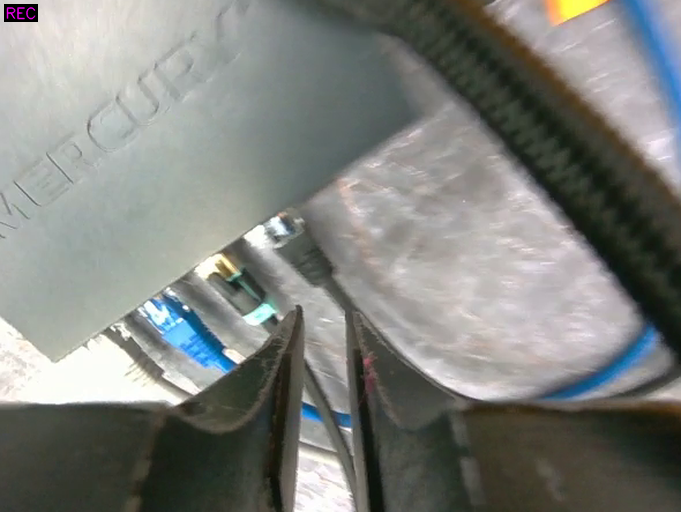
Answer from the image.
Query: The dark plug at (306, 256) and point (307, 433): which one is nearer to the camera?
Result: That would be the dark plug at (306, 256).
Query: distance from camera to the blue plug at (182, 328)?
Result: Approximately 0.172 m.
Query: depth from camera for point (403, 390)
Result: The depth is 0.084 m.
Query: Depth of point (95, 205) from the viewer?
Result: Roughly 0.143 m from the viewpoint.
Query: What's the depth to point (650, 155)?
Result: It's roughly 0.171 m from the lens.
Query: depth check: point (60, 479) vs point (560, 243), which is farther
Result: That's point (560, 243).
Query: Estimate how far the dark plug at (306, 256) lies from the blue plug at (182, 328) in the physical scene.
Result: ~0.056 m
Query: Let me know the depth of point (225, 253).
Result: About 0.166 m from the camera.
